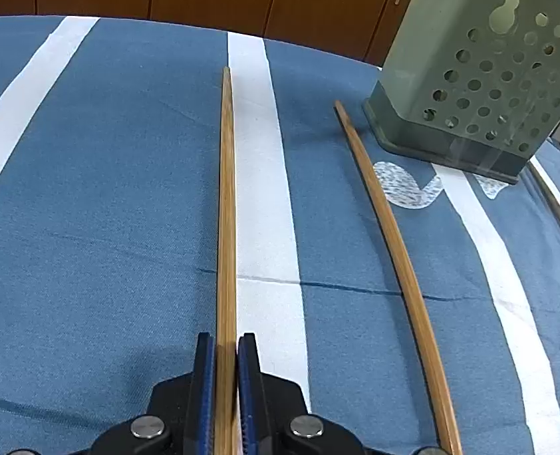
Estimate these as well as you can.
> Judging from the image, how far is pixel (116, 340) from pixel (15, 12)?
A. 1.399 metres
B. 0.348 metres
C. 0.697 metres
D. 2.805 metres
A
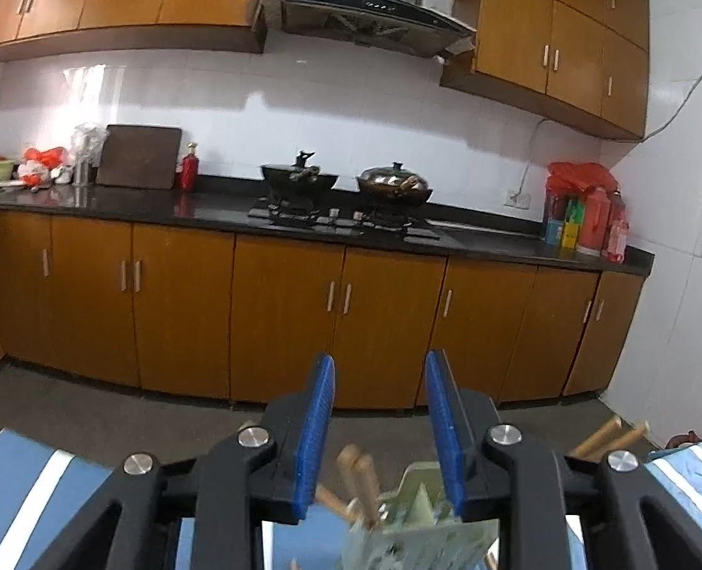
> Judging from the image, how far is pixel (645, 14) from pixel (392, 415)?
A. 1.233 metres
B. 2.597 metres
C. 0.278 metres
D. 0.586 metres
B
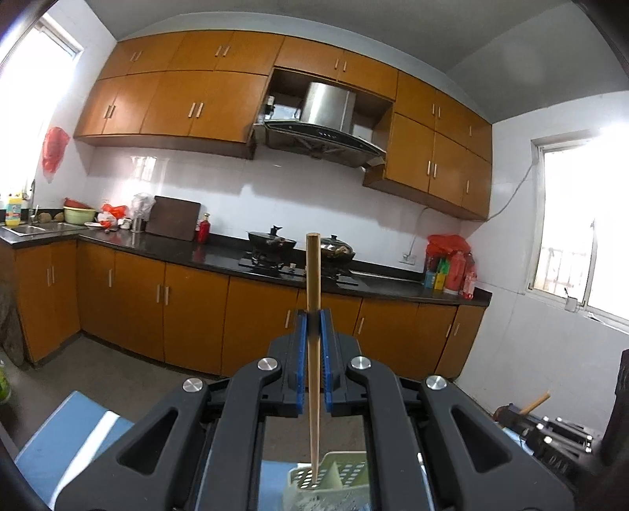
> Judging from the image, how far is pixel (387, 284) from pixel (406, 102)?
A. 1.393 metres
B. 2.318 metres
A
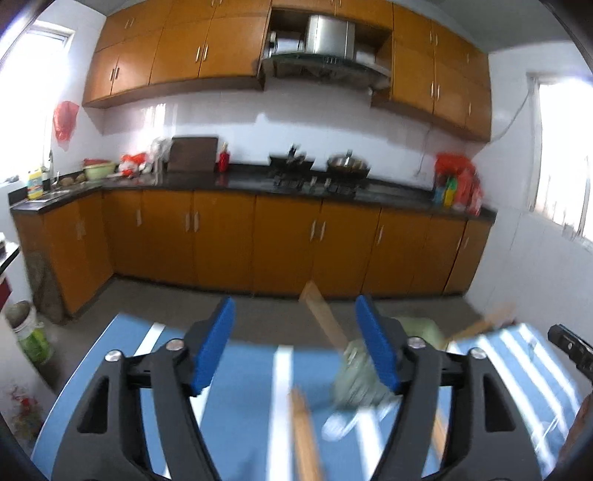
> Judging from the image, how far is pixel (416, 283) from pixel (183, 281)?
A. 0.864 metres
B. 3.498 metres
C. 1.739 metres
C
